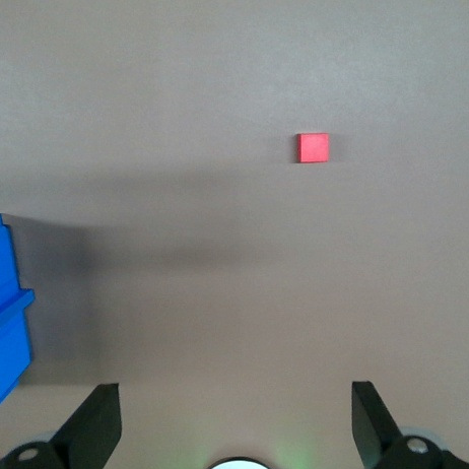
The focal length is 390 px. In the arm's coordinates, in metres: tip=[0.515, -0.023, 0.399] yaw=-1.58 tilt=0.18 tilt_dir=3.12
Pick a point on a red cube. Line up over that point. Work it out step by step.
Red cube: pixel (313, 149)
Going straight down, the gripper lands at: (252, 204)
Gap right in the picture ≈ 0.079 m
Gap up in the picture ≈ 0.076 m
Picture right, in the arm's axes = (cos(yaw), sin(yaw)) = (cos(-1.58), sin(-1.58)) = (-0.009, -1.000)
Picture up, in the arm's axes = (-sin(yaw), cos(yaw)) = (1.000, -0.009)
Move = gap right × picture right + gap up × picture up = 0.079 × (-0.009, -1.000) + 0.076 × (1.000, -0.009) = (0.075, -0.080) m
Goal = tip + move = (0.515, -0.023) + (0.075, -0.080) = (0.590, -0.103) m
Distance to move = √(0.075² + (-0.080)²) = 0.110 m
Lined up already (within 0.02 m)? 0.110 ≥ 0.02, so no
